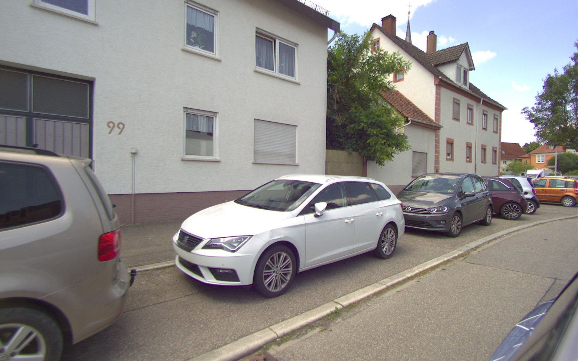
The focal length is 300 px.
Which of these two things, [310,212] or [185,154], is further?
[185,154]

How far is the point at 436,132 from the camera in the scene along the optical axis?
719 inches

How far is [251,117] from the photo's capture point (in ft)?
31.8

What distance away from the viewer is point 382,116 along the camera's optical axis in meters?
12.3

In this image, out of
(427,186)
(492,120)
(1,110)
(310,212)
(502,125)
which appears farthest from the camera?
(502,125)

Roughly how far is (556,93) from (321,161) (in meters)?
18.8

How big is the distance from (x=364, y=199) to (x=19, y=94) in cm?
731

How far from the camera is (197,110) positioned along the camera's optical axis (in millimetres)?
8529

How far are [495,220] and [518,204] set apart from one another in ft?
4.78

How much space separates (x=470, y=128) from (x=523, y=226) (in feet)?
49.6

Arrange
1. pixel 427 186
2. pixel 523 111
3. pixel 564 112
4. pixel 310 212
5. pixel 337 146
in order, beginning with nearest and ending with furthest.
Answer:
1. pixel 310 212
2. pixel 427 186
3. pixel 337 146
4. pixel 564 112
5. pixel 523 111

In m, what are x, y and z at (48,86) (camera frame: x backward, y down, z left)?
(-6.60, -1.92, 5.23)

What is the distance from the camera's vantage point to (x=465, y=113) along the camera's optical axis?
2113cm

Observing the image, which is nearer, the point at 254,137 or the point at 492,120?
the point at 254,137

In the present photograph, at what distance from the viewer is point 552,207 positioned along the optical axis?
14536 millimetres

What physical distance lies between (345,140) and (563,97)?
55.4ft

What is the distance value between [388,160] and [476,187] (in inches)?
257

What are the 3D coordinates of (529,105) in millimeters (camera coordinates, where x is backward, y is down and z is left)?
(-21042, -4875, -17212)

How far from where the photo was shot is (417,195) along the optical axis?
784cm

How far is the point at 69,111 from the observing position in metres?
6.78

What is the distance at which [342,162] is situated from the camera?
514 inches

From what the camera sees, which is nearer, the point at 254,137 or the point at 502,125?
the point at 254,137

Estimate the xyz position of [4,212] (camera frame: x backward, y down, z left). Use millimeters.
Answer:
(-2327, 266, 2186)
